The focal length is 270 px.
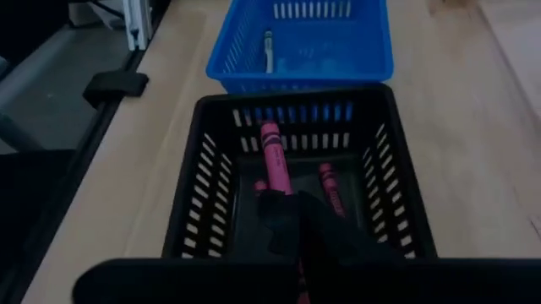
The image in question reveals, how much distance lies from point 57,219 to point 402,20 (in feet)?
1.11

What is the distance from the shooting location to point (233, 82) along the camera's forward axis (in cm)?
17.2

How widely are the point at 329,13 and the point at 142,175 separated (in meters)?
0.23

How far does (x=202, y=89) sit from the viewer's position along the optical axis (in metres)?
0.25

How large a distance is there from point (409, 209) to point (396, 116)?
50 mm

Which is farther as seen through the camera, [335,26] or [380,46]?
[335,26]

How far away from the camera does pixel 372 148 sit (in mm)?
169

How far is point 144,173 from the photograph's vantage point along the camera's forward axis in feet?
0.69

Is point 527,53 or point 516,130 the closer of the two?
point 516,130

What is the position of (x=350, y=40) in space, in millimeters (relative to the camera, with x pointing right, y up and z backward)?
(72, 106, -259)

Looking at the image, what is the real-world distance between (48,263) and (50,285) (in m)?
0.01

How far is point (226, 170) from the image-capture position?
0.19m

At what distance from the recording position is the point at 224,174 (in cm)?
18.1

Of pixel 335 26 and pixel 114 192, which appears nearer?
pixel 114 192

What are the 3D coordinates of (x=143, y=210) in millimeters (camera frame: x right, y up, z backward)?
(-92, -40, -193)

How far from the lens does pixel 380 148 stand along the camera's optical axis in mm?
157

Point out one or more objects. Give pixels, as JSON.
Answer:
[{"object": "magenta crayon", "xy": [272, 158]}]

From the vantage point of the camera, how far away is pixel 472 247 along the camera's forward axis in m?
0.15
